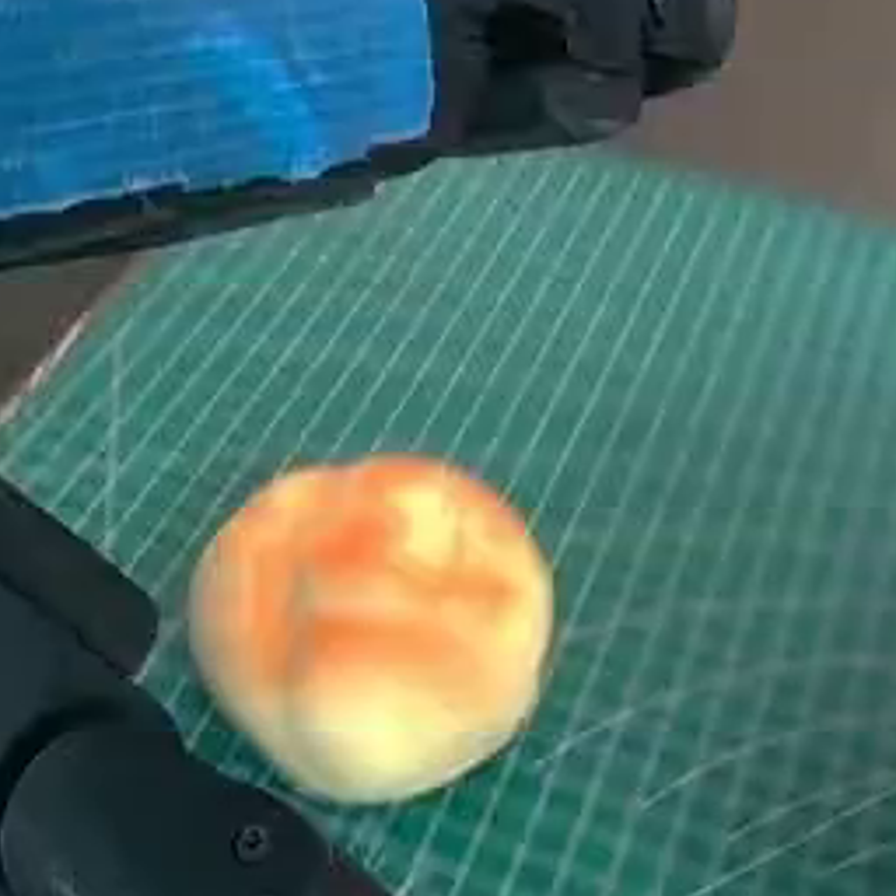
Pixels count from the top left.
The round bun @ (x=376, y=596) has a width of 75 millimetres.
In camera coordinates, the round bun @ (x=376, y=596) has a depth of 283 millimetres.
